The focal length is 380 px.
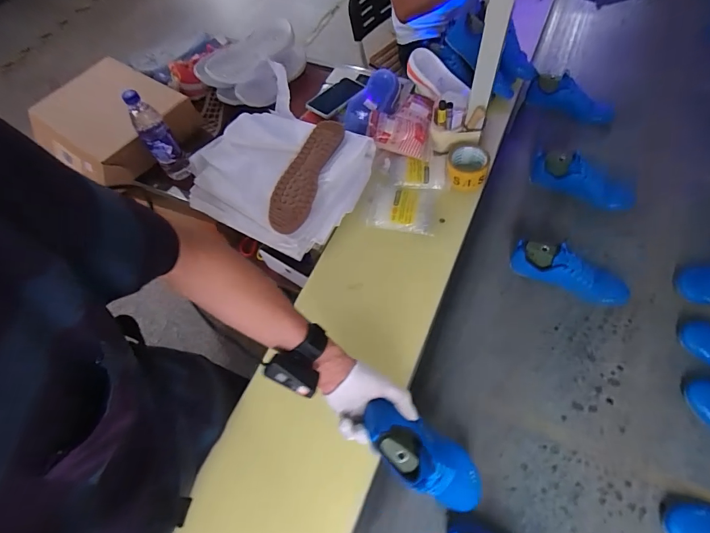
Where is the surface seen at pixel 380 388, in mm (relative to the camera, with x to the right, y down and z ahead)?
(36, 172, 540)

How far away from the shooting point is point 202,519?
67.4cm

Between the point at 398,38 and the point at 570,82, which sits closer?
the point at 570,82

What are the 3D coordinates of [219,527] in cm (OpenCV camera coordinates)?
(-23.4, 45.2, 67.0)

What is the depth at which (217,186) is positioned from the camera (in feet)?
2.977

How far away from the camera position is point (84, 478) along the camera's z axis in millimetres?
299

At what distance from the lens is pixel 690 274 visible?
0.792 m

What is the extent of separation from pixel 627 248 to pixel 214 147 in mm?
980

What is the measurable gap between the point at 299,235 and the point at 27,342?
0.611 meters

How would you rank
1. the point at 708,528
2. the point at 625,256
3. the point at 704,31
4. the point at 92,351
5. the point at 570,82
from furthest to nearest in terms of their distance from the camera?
the point at 704,31
the point at 570,82
the point at 625,256
the point at 708,528
the point at 92,351

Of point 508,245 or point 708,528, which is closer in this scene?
point 708,528

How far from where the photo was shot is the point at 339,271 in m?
0.781

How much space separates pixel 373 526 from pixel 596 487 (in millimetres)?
384

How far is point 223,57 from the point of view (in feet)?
3.485

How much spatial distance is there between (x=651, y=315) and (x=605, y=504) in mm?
376

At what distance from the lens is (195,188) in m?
0.916

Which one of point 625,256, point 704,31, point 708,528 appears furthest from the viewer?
point 704,31

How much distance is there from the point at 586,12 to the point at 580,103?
0.584m

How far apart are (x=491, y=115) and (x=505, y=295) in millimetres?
445

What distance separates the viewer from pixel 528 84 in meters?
1.022

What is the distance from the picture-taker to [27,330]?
233mm

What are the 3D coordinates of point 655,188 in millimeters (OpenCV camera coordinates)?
(728, -189, 919)
